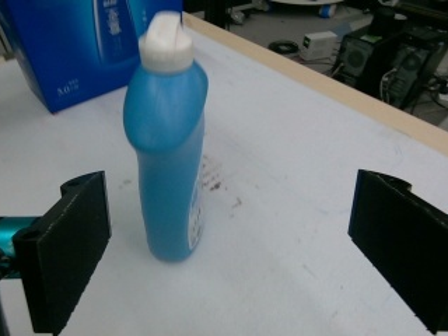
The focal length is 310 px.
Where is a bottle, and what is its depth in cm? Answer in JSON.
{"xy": [167, 87], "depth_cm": 17.9}
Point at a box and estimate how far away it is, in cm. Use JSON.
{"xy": [72, 37], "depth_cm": 40.8}
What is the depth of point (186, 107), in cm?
18.2
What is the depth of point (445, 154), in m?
0.391
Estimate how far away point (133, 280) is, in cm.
27.5
